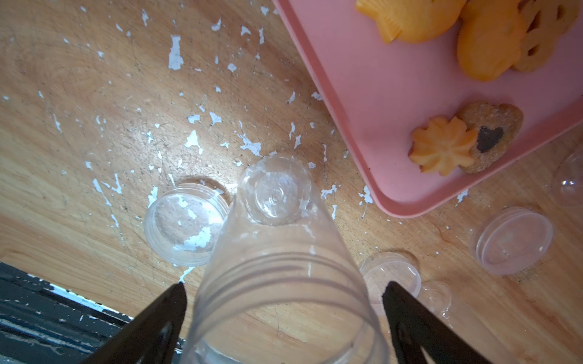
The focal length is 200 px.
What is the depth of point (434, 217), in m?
0.191
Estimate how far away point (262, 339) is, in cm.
22.9
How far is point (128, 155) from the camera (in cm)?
15.7
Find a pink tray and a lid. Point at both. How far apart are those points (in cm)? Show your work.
Pink tray: pixel (385, 86), depth: about 14.9 cm
Lid: pixel (185, 217), depth: about 17.6 cm
Gap in the image plane: about 18.5 cm
Depth gap = 17.6 - 14.9 = 2.7 cm
Straight-line distance = sqrt(gap in the image plane^2 + depth gap^2) = sqrt(18.5^2 + 2.7^2) = 18.7 cm
